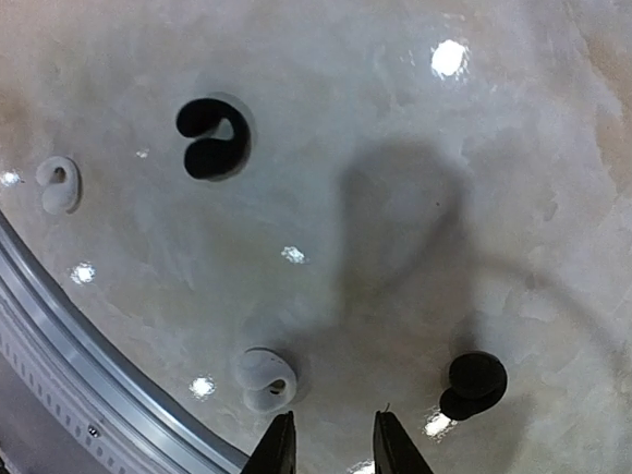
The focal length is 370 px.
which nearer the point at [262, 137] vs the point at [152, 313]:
The point at [262, 137]
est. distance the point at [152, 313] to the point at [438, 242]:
12.2 cm
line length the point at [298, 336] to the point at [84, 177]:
11.7 cm
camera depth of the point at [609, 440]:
10.6 cm
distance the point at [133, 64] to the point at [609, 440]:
25.0 cm
